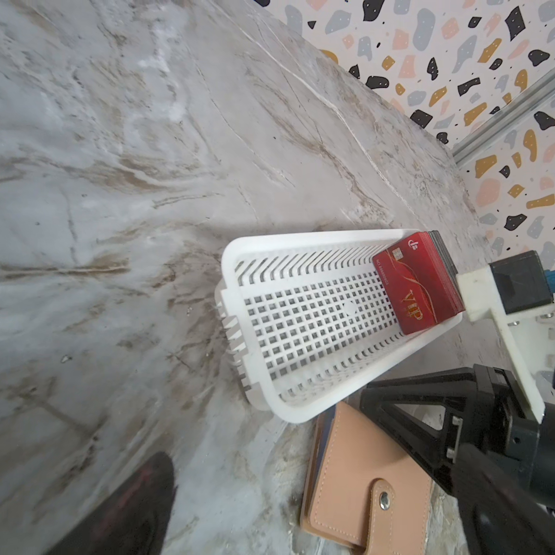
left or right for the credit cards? Right.
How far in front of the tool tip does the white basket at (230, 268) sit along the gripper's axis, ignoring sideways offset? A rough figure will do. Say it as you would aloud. Nine centimetres.
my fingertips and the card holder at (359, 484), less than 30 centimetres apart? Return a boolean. True
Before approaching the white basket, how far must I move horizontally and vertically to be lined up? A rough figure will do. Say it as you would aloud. Five centimetres left and two centimetres up.
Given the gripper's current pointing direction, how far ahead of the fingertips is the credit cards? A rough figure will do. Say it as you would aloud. Twenty-two centimetres.
